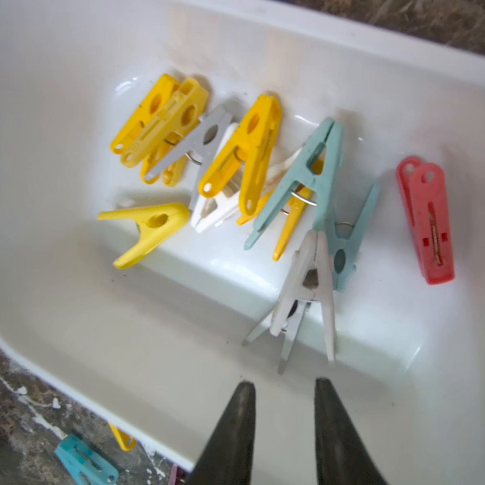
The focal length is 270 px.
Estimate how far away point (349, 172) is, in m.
0.139
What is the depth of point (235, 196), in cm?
14.3
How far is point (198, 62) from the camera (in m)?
0.137
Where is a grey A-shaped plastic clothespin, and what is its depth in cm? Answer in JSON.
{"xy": [199, 144], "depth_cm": 14.2}
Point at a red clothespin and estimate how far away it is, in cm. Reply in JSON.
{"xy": [420, 177], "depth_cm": 10.7}
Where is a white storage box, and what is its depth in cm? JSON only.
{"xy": [469, 359], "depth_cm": 11.5}
